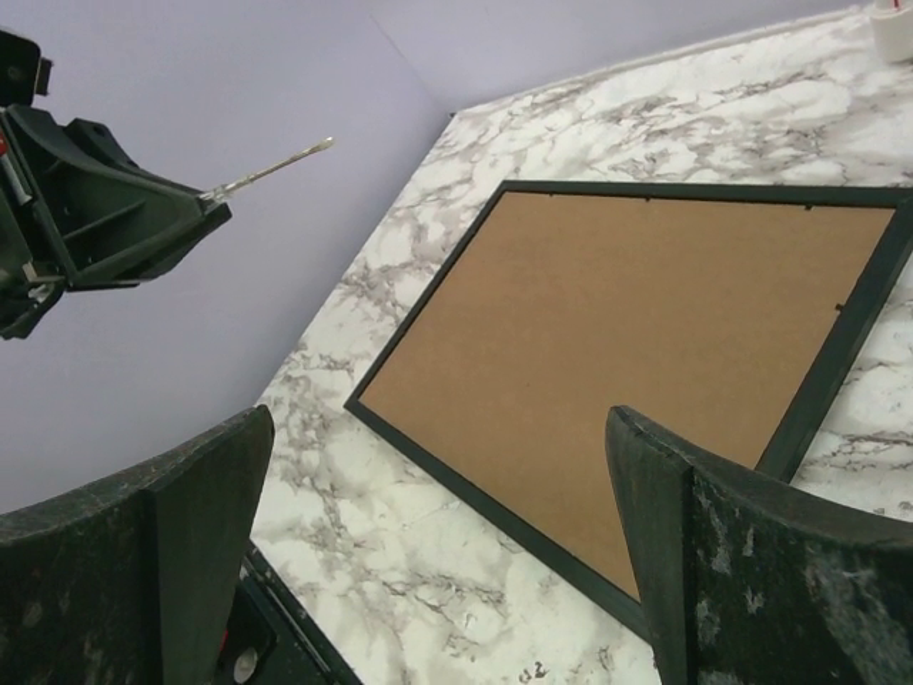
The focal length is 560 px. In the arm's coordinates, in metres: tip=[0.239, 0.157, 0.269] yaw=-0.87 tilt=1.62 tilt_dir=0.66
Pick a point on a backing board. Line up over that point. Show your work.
Backing board: at (715, 310)
Going straight down, the gripper lands at: (723, 644)
Gap right in the picture ≈ 0.064 m
Gap up in the picture ≈ 0.213 m
Picture right, in the arm's axes = (cos(yaw), sin(yaw)) = (cos(-0.87), sin(-0.87)) = (0.645, -0.764)
Picture up, in the arm's axes = (-sin(yaw), cos(yaw)) = (0.764, 0.645)
Move = gap right × picture right + gap up × picture up = 0.064 × (0.645, -0.764) + 0.213 × (0.764, 0.645) = (0.204, 0.088) m
Target = tip + move = (0.239, 0.157) + (0.204, 0.088) = (0.443, 0.245) m
Distance to move = √(0.204² + 0.088²) = 0.222 m
Already lined up (within 0.02 m)? 0.222 ≥ 0.02, so no
